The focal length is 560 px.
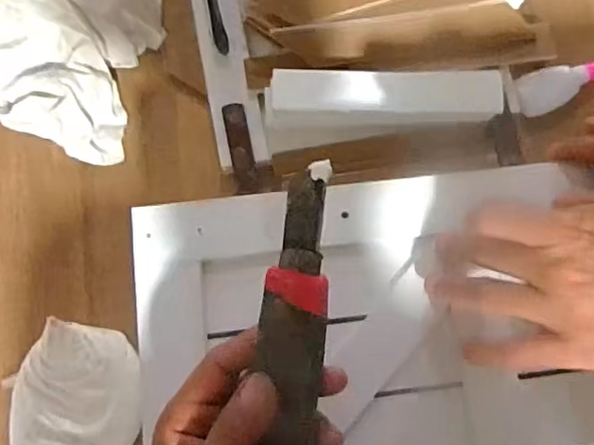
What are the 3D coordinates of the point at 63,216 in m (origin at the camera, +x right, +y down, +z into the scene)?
(-0.201, -0.002, 0.533)

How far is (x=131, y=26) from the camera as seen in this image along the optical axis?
1.757 ft

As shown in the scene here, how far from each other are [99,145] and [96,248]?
0.093 m

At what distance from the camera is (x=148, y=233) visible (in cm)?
37.7

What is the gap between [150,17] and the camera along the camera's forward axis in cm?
54.2

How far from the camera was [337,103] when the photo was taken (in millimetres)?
490

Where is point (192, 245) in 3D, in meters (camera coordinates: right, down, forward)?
(-0.065, 0.016, 0.372)

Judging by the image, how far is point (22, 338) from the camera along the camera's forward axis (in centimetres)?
50.0

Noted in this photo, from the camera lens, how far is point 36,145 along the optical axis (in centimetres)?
55.6

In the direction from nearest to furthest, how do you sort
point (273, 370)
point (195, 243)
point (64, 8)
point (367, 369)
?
point (273, 370) → point (367, 369) → point (195, 243) → point (64, 8)

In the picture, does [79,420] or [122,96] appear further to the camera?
[122,96]

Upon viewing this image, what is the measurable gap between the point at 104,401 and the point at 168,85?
0.944 ft

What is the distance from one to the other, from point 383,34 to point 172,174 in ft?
0.740

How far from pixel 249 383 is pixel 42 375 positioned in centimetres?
27.3

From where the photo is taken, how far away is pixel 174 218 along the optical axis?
1.230 feet

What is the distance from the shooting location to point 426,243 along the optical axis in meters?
0.358

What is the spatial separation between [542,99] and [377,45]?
0.161 m

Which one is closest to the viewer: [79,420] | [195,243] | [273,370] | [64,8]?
[273,370]

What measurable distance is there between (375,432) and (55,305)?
0.311 metres

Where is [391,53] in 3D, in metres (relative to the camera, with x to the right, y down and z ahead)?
(0.086, -0.149, 0.515)

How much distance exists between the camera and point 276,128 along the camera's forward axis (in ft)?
1.652

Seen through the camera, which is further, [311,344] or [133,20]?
[133,20]

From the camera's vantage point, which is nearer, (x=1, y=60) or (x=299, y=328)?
(x=299, y=328)
